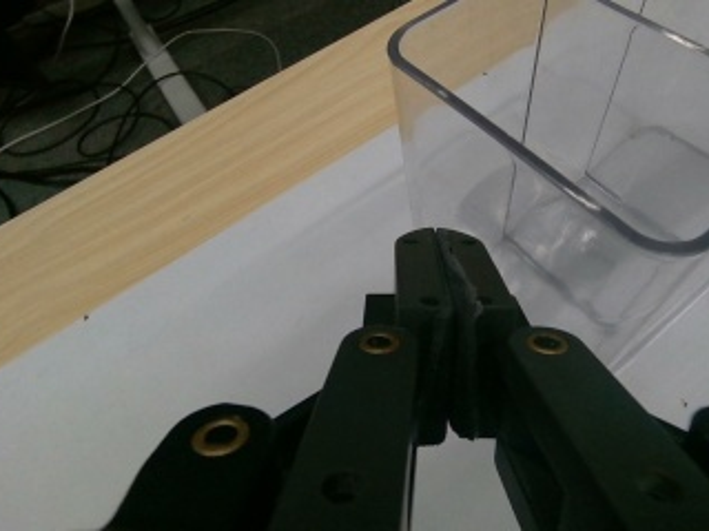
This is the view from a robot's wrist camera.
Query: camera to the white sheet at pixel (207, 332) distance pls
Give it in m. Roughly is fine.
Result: 0.18 metres
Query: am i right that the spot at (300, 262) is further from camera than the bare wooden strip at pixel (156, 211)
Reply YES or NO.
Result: NO
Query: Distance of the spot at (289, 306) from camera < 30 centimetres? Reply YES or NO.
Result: YES
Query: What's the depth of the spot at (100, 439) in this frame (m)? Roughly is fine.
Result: 0.17 metres
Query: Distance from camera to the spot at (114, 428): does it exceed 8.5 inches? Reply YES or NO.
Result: NO
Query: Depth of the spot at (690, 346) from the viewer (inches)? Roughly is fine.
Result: 6 inches
